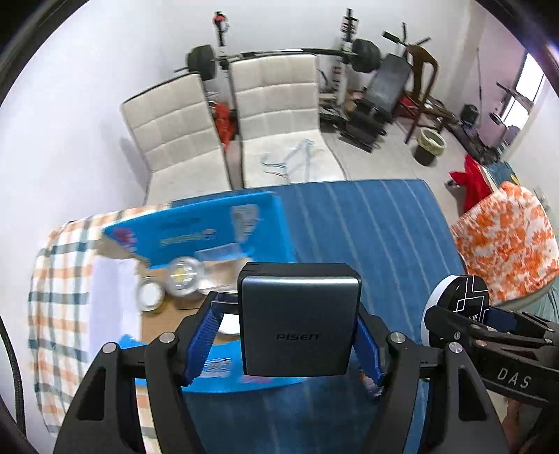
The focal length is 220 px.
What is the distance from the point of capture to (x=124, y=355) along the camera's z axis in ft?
0.204

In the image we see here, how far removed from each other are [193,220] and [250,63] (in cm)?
77.5

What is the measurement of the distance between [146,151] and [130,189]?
0.799 feet

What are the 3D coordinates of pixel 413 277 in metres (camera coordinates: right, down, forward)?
(0.255, 0.081, 0.347)

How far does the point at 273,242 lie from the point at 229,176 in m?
0.656

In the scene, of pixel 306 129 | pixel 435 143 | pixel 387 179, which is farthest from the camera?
pixel 435 143

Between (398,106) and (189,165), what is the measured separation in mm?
1727

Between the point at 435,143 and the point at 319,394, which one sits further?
the point at 435,143

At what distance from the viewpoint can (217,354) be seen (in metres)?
0.247

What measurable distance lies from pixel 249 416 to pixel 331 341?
0.957 feet

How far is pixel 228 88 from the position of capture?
1466 mm

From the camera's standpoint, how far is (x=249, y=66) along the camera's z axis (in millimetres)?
674

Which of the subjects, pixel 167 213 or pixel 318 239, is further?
pixel 318 239

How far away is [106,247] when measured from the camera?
289 millimetres

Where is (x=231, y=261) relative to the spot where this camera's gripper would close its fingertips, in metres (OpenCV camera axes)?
(-0.085, 0.010, 0.227)

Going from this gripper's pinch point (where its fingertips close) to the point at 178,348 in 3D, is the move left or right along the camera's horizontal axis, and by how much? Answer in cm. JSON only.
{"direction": "left", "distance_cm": 4.1}

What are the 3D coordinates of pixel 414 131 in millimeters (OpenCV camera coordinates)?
(1280, -997, 1576)

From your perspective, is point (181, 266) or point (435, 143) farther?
point (435, 143)

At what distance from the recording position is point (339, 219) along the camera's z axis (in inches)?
16.07

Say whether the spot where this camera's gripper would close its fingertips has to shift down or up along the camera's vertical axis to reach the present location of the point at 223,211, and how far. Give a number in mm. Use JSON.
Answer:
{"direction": "up", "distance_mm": 70}

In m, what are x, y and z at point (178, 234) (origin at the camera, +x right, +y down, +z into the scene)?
(-0.170, -0.002, 0.323)

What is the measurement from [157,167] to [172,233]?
82.0 centimetres

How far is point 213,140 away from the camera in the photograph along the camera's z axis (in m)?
0.912

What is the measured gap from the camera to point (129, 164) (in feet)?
2.954

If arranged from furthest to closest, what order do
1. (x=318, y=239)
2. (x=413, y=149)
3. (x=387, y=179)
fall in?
(x=413, y=149) > (x=387, y=179) > (x=318, y=239)

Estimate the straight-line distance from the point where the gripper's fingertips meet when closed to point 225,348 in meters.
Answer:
0.190

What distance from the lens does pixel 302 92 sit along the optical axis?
80.6cm
